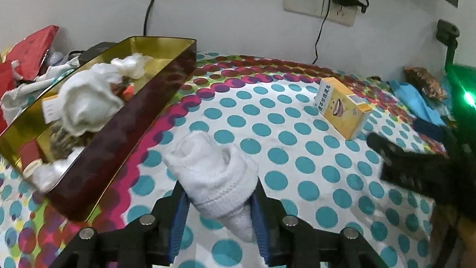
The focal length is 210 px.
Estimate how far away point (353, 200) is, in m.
0.175
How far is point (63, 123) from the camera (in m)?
0.145
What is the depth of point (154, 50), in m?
0.382
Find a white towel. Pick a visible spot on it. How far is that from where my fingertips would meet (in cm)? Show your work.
Where the fingertips would meet: at (217, 179), depth ~ 13.1 cm
White towel: at (217, 177), depth ~ 9.3 cm
Ahead = object depth - fingertip depth = 9.3 - 13.1 = -3.8 cm
Right of the fingertips ~ 0.0 cm
Down from the fingertips ~ -1.1 cm
Straight-line distance = sqrt(ahead**2 + right**2 + down**2) = sqrt((-3.8)**2 + 0.0**2 + (-1.1)**2) = 4.0 cm
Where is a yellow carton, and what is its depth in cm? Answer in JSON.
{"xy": [343, 108], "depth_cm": 24.4}
